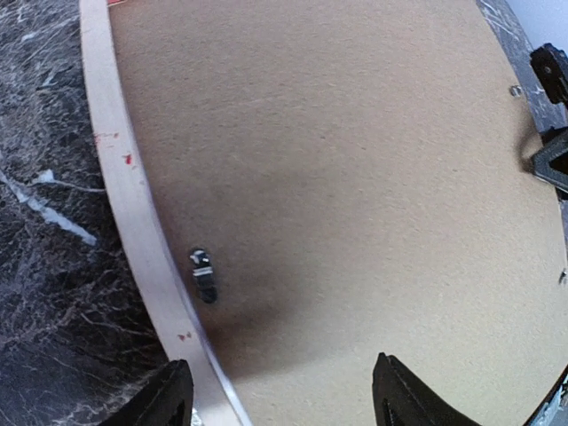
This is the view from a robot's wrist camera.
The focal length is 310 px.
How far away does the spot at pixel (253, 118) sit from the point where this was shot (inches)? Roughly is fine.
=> about 5in
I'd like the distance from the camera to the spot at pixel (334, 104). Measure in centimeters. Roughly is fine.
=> about 15cm
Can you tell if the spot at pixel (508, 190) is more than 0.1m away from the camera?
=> yes
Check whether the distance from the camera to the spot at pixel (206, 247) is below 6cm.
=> no
